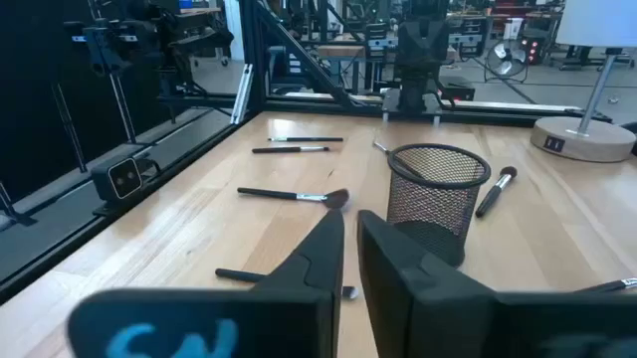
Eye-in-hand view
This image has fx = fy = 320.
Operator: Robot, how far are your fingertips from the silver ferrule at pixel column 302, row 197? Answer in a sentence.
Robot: The separation between the fingertips and the silver ferrule at pixel column 302, row 197 measures 36.5 centimeters.
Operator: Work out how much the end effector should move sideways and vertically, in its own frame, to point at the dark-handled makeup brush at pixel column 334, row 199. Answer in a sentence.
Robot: The in-plane displacement from the gripper axis to the dark-handled makeup brush at pixel column 334, row 199 amounts to 1.1 centimeters right and 12.7 centimeters down.
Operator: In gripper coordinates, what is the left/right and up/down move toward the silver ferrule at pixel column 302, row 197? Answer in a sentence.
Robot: Aligning the claw with the silver ferrule at pixel column 302, row 197 in the end effector's frame takes 3.6 centimeters left and 13.2 centimeters down.
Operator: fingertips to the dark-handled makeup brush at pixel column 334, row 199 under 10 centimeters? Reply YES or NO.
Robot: NO.
